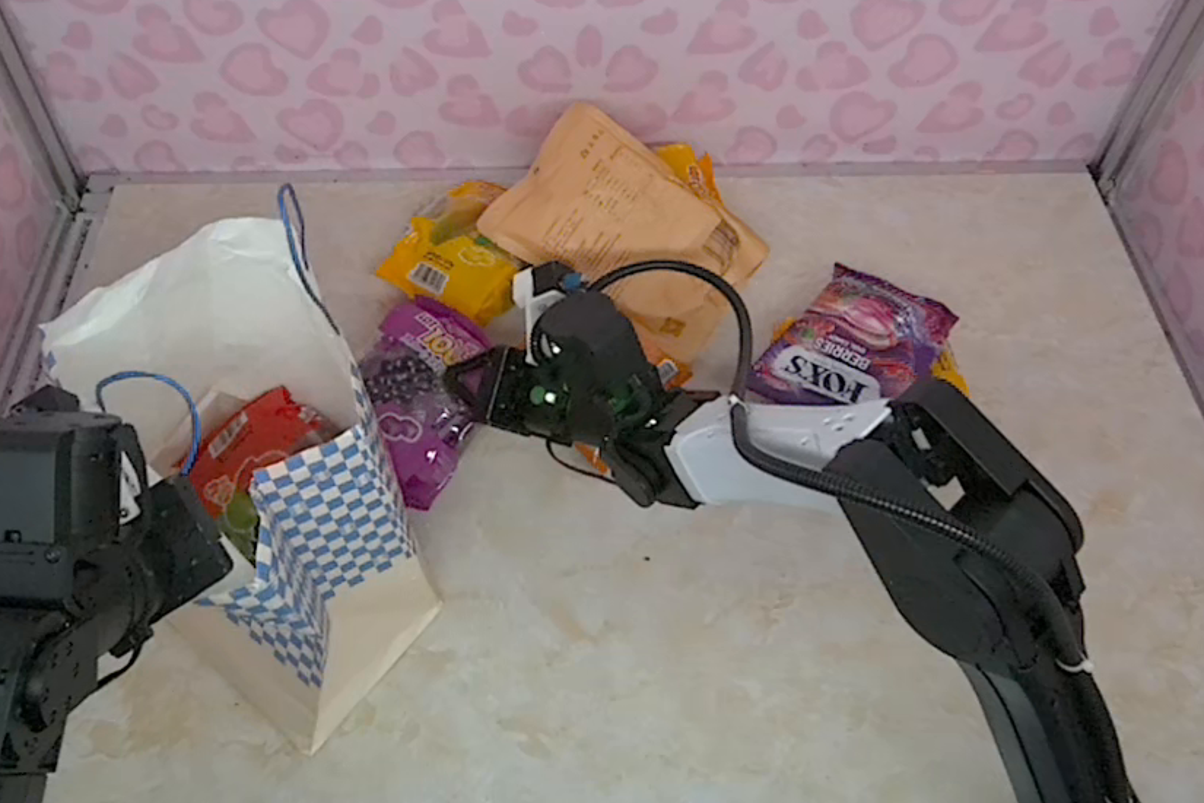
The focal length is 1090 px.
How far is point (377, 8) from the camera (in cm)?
109.7
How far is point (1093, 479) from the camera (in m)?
0.997
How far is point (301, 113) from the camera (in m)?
1.194
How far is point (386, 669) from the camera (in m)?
0.875
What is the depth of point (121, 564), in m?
0.564
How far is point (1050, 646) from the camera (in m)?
0.587
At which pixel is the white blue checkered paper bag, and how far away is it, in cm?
(333, 583), 81.2 cm
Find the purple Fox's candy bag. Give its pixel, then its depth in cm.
(857, 337), 98.6 cm
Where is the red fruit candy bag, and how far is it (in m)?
(232, 447), 0.929 m
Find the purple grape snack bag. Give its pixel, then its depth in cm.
(426, 431), 92.3 cm
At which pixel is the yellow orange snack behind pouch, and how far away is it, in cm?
(679, 154), 117.8 cm
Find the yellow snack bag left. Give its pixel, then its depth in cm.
(442, 256), 108.7 cm
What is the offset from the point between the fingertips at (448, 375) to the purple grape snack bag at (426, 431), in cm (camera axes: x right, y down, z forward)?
-1.4, 4.1, -5.5
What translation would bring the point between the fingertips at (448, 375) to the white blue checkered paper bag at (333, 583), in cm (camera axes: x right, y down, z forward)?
-7.3, 13.8, -16.6
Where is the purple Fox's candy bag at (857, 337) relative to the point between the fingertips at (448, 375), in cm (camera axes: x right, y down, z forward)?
36.8, -3.4, 0.8
